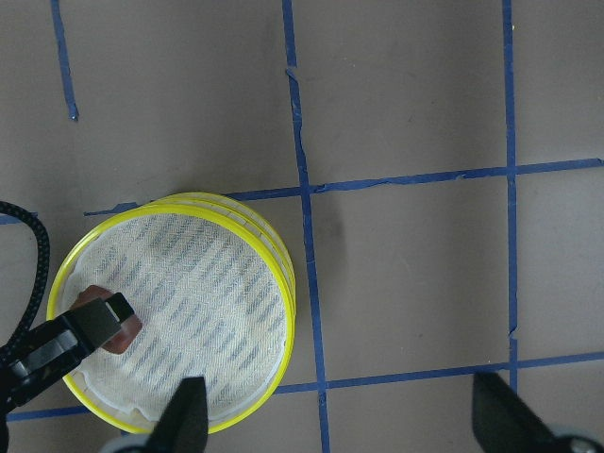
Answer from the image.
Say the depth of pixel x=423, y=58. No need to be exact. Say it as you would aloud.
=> forty-eight centimetres
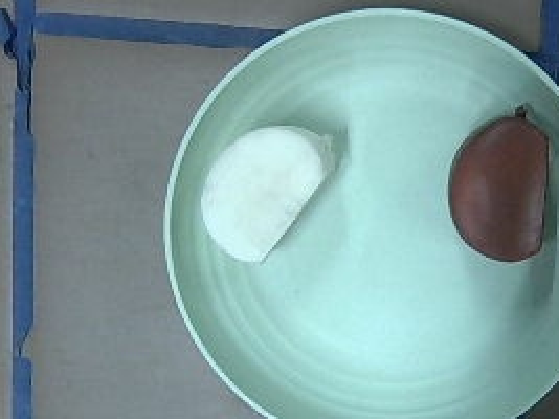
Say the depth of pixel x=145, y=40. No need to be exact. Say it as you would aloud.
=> forty-seven centimetres
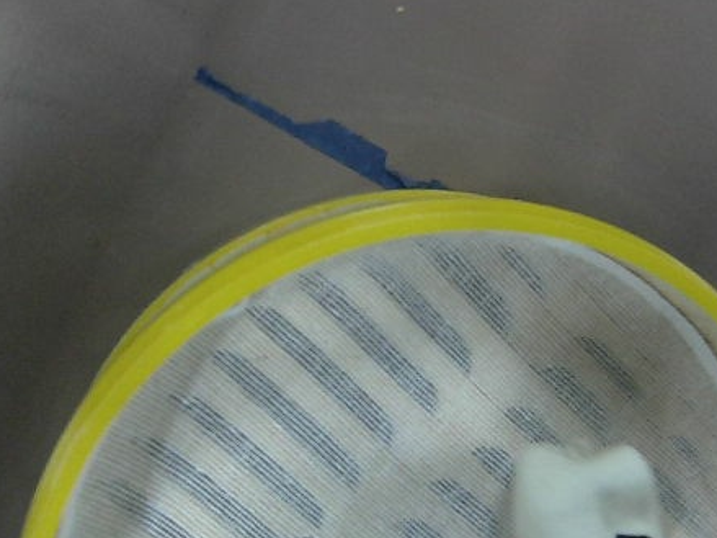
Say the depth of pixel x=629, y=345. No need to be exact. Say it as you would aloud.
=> twenty-one centimetres
